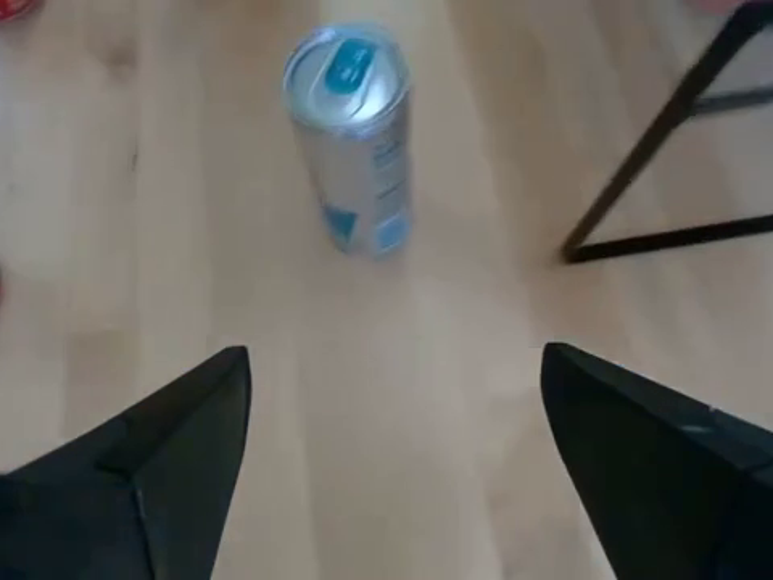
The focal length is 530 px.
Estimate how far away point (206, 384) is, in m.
0.085
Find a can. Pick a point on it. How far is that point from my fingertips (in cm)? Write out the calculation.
Where the fingertips would meet: pixel (398, 379), depth ≈ 10.9 cm
Can: pixel (345, 71), depth ≈ 20.4 cm
Forward = object depth - fingertip depth = 20.4 - 10.9 = 9.5 cm
Right of the fingertips ≈ -1.1 cm
Down from the fingertips ≈ -10.3 cm
Total distance = sqrt(forward^2 + right^2 + down^2) = sqrt(9.5^2 + (-1.1)^2 + (-10.3)^2) = 14.1 cm
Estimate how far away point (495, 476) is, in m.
0.278
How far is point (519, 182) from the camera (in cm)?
33.3
